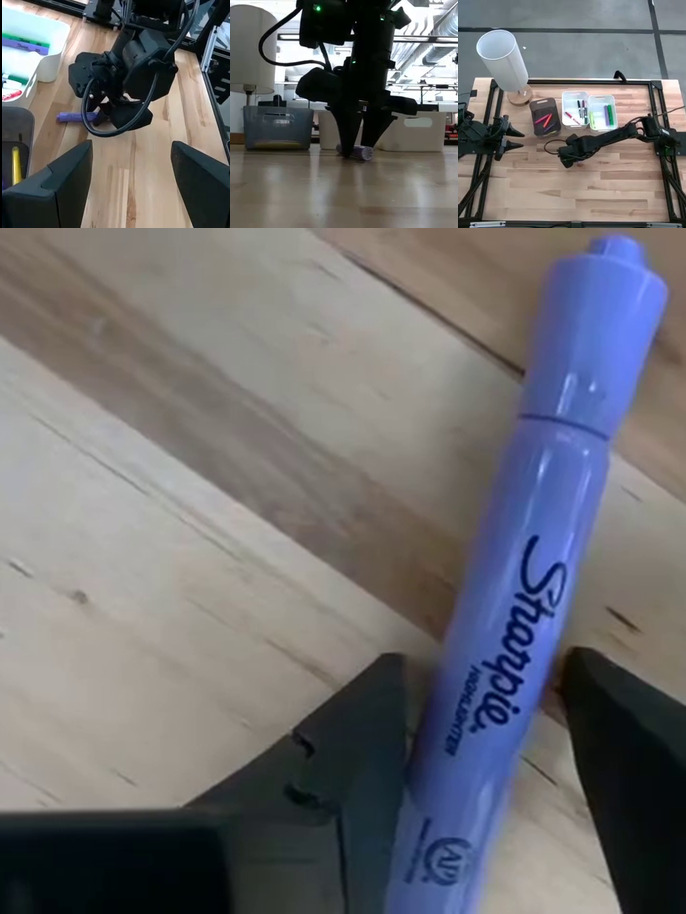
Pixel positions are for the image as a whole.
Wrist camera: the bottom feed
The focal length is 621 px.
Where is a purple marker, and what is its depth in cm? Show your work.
Position in the image: (534, 617)
Edges: (468, 563), (570, 595)
Span in the image = sqrt((570 - 468)^2 + (595 - 563)^2) = 107 px
Real span ≈ 1.3 cm
Depth = focal length * real span / span in the image = 621 * 1.3 / 107 = 7.5 cm
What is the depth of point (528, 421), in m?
0.07
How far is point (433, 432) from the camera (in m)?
0.07
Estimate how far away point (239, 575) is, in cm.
7.7
